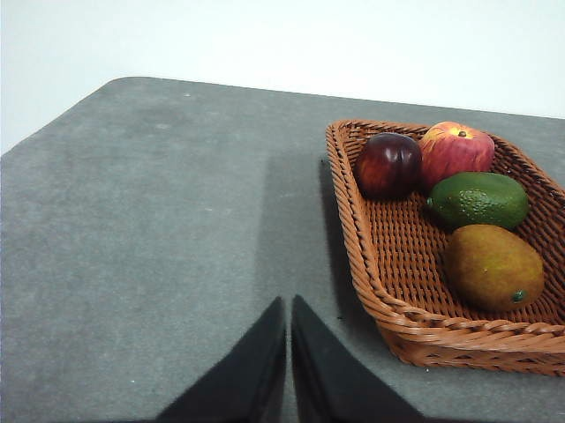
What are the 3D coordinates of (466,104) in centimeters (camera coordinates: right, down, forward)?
(31.7, -19.3, 72.1)

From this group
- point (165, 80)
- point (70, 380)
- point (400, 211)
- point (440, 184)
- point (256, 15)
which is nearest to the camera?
point (70, 380)

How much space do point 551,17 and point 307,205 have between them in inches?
22.19

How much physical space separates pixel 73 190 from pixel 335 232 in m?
0.245

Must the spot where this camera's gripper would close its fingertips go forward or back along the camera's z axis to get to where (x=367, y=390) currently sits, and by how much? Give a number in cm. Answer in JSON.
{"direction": "back", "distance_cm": 5.0}

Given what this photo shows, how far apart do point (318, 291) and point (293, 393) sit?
84 mm

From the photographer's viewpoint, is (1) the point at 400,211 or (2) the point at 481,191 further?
(1) the point at 400,211

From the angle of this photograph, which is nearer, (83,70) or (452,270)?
(452,270)

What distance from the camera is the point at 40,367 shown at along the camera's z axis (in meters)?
0.221

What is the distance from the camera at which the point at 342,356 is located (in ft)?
0.281

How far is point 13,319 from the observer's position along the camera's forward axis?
247mm

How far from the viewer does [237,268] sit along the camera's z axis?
305 mm

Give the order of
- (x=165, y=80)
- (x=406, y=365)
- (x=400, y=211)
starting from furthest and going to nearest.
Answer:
(x=165, y=80)
(x=400, y=211)
(x=406, y=365)

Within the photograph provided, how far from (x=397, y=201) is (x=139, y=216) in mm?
244

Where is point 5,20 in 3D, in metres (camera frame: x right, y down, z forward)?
(-0.442, -0.299, 0.621)

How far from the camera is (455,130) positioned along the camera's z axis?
38.3 cm

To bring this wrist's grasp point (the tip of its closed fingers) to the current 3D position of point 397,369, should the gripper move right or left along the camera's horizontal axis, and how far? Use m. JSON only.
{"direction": "right", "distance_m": 0.064}

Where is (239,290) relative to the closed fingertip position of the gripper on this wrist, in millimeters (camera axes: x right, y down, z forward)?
(-36, 27, 163)

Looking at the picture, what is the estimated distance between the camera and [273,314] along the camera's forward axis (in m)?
0.108

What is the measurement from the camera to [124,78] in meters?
0.681

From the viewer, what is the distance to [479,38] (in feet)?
2.156

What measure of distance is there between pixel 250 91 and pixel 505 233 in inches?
20.19

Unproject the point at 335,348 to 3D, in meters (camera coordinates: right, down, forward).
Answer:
(0.010, 0.030, 0.089)

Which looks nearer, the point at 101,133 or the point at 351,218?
the point at 351,218

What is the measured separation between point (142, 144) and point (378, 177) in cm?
27.6

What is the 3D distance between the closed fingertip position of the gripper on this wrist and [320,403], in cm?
4.9

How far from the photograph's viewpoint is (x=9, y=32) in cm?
63.1
